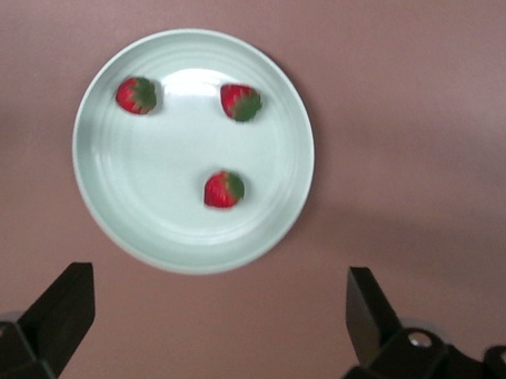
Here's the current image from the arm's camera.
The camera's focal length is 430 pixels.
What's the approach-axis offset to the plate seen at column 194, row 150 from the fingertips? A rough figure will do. 21cm.
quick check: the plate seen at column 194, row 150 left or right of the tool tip Left.
